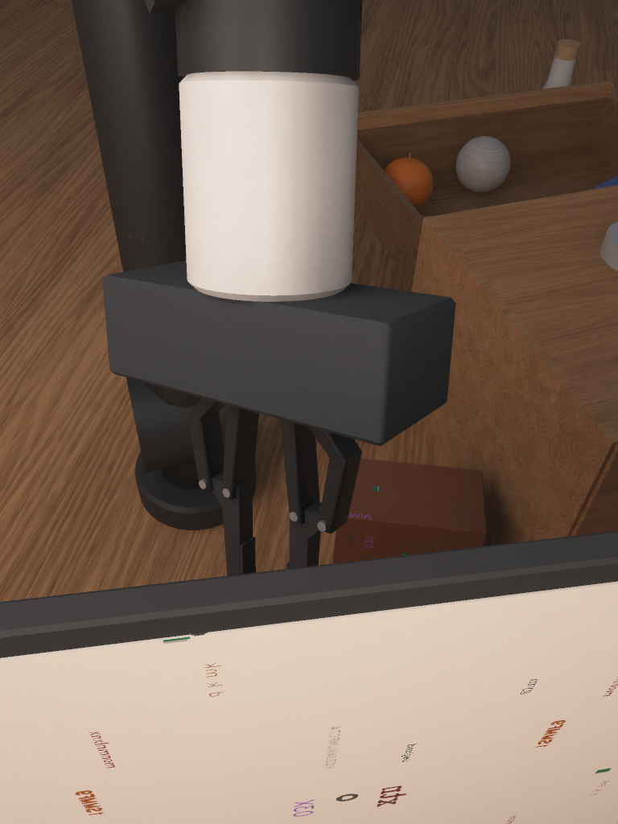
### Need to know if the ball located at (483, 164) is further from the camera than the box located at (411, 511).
Yes

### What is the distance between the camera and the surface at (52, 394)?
Roughly 0.827 metres

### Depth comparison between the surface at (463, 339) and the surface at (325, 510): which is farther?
The surface at (463, 339)

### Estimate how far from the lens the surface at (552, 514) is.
Roughly 0.604 metres

